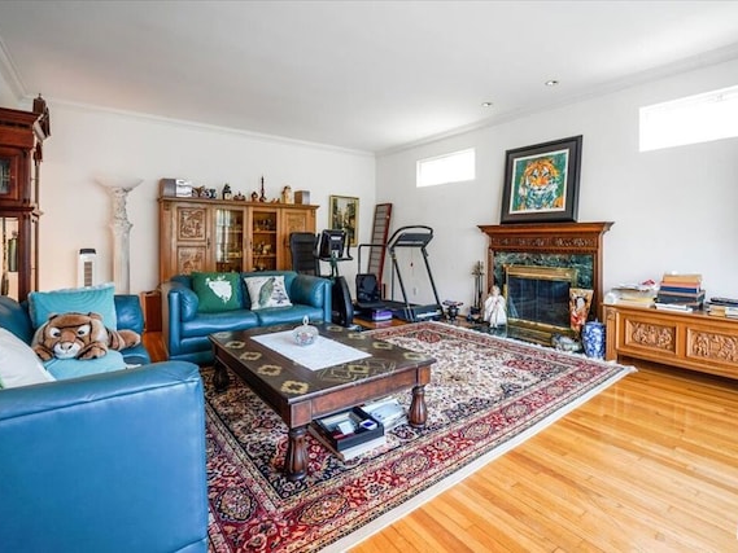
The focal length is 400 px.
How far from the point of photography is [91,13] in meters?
2.89

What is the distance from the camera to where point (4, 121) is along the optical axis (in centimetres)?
302

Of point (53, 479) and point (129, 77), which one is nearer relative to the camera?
point (53, 479)

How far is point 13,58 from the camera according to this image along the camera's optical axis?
3670 mm

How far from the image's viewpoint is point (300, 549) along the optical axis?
1459 millimetres

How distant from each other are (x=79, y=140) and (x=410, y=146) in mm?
4510

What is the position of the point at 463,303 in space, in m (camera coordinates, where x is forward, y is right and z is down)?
(5.74, 1.39, 0.40)

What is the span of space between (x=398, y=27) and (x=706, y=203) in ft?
10.1

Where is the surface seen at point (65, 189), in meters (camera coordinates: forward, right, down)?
(4.85, -3.58, -1.03)

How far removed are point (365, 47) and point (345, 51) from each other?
0.59ft

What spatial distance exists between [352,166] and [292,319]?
4.11 metres

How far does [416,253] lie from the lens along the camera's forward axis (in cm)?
651

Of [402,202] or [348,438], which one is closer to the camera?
[348,438]

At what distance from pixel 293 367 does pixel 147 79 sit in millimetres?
3574

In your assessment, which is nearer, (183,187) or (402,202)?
(183,187)

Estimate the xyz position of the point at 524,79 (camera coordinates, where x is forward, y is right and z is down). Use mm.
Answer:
(3903, 1556, -1968)

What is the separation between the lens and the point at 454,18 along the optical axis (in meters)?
2.85

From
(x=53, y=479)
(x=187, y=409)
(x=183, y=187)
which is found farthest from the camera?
(x=183, y=187)

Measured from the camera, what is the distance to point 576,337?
4.22 meters

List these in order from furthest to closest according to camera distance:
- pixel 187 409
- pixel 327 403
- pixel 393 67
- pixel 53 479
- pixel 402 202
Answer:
pixel 402 202, pixel 393 67, pixel 327 403, pixel 187 409, pixel 53 479

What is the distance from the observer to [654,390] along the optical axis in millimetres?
2986

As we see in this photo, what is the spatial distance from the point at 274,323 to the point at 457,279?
307 centimetres

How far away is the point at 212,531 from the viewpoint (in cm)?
157
